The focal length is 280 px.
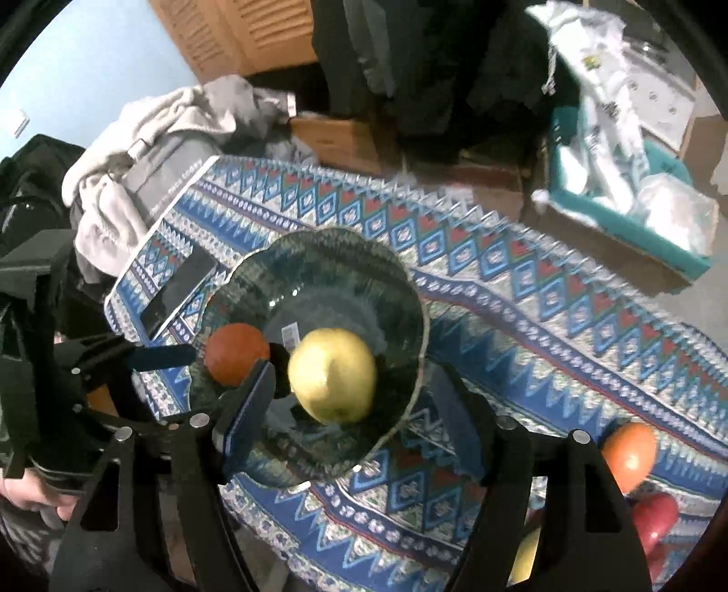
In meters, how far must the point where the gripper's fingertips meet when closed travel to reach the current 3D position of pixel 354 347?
0.073

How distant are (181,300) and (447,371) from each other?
0.388 meters

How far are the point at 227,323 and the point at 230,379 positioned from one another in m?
0.069

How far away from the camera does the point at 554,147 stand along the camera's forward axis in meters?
0.317

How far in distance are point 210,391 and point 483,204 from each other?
0.623 meters

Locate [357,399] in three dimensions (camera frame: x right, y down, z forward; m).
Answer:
(0.004, 0.074, 0.190)

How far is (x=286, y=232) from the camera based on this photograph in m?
0.364

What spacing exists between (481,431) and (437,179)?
0.706m

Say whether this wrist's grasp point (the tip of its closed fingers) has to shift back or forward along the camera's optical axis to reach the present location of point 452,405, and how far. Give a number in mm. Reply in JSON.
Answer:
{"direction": "back", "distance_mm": 39}

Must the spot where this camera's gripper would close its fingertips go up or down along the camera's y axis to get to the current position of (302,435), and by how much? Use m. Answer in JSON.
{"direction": "down", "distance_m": 0.091}

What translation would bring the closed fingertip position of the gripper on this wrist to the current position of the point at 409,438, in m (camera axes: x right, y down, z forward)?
(0.043, 0.074, 0.063)

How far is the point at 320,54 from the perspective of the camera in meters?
0.426

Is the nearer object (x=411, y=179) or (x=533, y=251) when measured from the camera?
(x=533, y=251)

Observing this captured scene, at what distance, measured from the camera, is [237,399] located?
8.5 centimetres

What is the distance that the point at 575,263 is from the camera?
21.0 centimetres

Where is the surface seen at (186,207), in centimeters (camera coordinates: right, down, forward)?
(-30.7, -16.0, 43.7)

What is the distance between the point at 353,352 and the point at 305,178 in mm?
277

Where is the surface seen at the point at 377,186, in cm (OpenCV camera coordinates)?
(3.1, -13.4, 32.8)

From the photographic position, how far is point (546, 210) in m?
0.338

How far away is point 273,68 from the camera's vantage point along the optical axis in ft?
1.958

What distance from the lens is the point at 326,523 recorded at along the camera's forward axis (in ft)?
0.558

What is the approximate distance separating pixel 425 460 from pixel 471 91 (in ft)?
1.907

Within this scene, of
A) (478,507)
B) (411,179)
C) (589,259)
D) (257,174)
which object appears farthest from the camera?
(411,179)

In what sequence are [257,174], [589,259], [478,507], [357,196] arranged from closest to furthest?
[478,507], [589,259], [357,196], [257,174]

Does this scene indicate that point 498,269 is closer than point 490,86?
Yes

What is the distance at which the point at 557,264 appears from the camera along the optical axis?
0.715ft

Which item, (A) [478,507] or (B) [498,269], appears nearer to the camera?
(A) [478,507]
